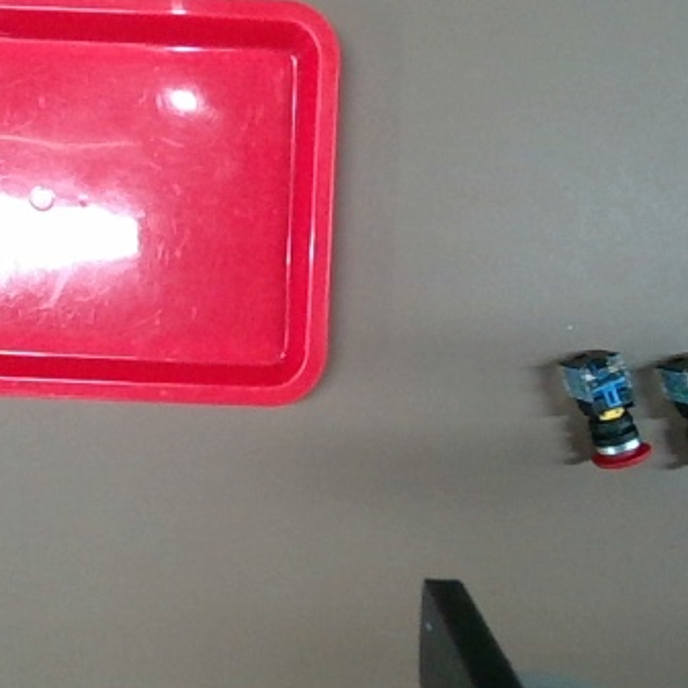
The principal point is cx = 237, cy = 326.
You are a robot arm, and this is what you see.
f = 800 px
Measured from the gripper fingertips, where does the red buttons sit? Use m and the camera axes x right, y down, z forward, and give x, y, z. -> (0.250, -0.006, 0.361)
